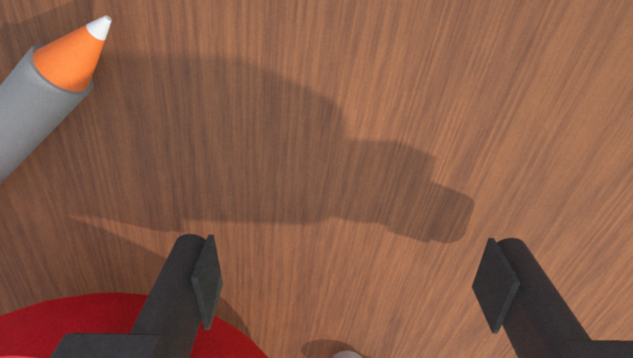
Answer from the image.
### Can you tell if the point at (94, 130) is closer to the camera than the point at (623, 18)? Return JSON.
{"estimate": false}

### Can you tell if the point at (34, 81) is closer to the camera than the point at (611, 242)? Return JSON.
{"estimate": true}

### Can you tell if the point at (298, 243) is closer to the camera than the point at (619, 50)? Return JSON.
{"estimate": false}

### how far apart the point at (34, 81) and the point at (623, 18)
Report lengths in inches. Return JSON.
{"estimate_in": 5.8}

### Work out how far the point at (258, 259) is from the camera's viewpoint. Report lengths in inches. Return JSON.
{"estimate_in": 5.7}

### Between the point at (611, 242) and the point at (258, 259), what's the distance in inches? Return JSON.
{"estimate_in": 5.1}

